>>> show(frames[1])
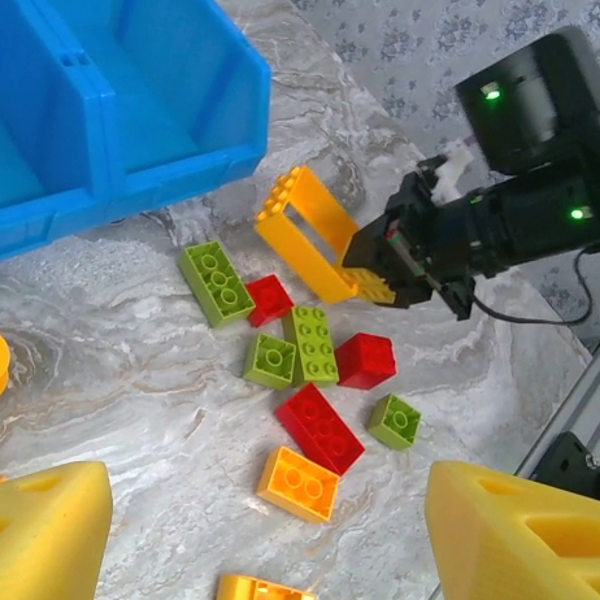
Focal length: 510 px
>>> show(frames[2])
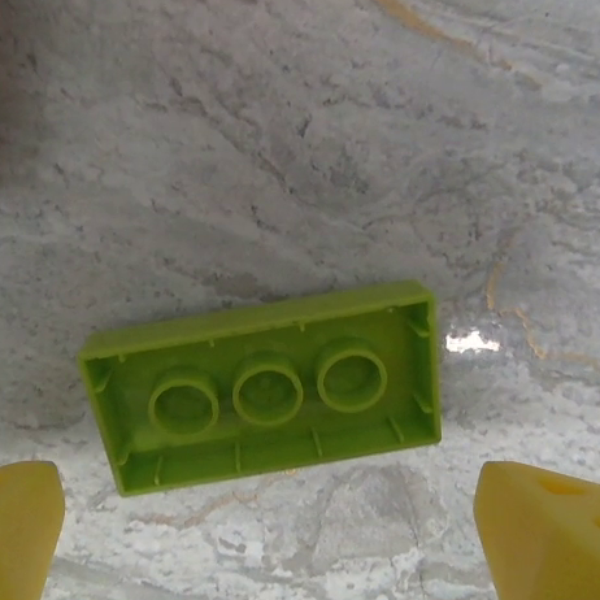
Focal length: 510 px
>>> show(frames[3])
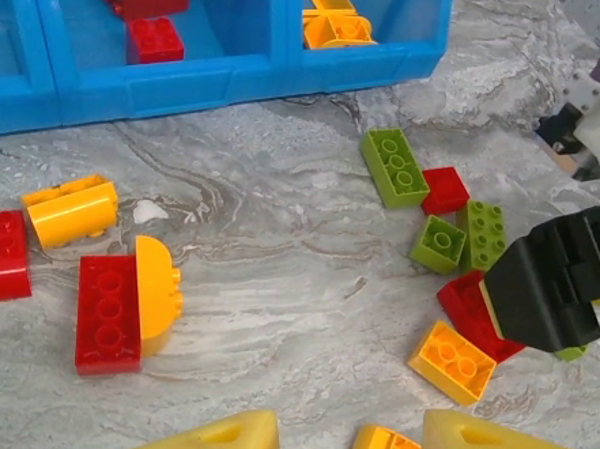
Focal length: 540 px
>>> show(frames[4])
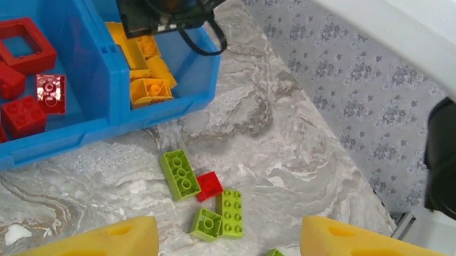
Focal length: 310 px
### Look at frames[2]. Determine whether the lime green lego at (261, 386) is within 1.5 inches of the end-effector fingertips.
Yes

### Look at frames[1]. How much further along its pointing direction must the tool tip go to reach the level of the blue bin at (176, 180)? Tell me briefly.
That'd be 12.5 inches.

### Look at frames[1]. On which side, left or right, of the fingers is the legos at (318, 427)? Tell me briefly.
Hmm, right.

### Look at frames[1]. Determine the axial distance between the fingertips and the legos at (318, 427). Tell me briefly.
It's 8.7 inches.

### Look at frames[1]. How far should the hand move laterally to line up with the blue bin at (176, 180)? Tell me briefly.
2.7 inches to the left, approximately.

